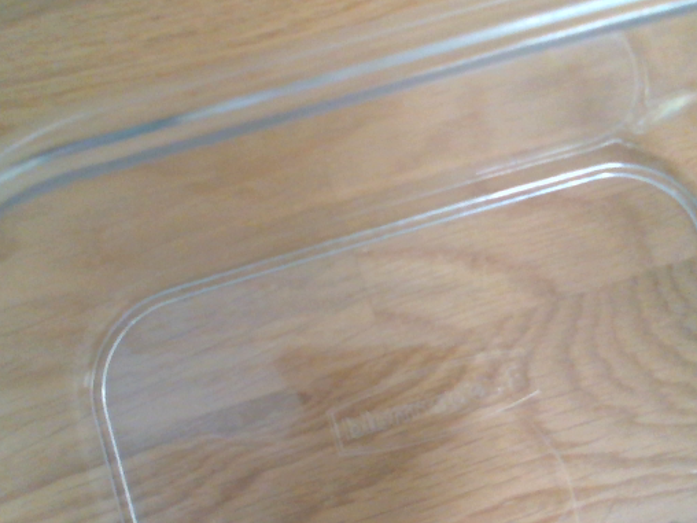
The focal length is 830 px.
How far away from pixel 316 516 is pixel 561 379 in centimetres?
6.9

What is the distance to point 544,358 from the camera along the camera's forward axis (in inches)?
8.17

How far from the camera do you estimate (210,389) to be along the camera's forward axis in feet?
0.651

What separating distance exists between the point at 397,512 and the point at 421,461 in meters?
0.013

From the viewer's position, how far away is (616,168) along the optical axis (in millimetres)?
214

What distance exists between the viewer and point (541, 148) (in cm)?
21.2

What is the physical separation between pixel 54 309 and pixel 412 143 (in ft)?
0.315

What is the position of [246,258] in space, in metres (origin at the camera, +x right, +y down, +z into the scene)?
(-0.025, -0.001, 0.202)

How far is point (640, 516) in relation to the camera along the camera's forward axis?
8.14 inches

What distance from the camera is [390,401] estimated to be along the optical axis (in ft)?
0.664

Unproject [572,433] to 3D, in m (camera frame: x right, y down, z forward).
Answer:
(0.055, 0.042, 0.207)

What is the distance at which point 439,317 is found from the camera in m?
0.206

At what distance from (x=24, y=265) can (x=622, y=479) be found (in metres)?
0.153

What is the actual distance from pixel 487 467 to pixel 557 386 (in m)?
0.026

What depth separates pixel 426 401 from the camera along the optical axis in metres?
0.203

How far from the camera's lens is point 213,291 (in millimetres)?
201

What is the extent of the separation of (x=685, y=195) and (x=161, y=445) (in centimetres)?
14.4

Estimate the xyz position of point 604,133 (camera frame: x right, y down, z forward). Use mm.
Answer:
(64, -32, 214)
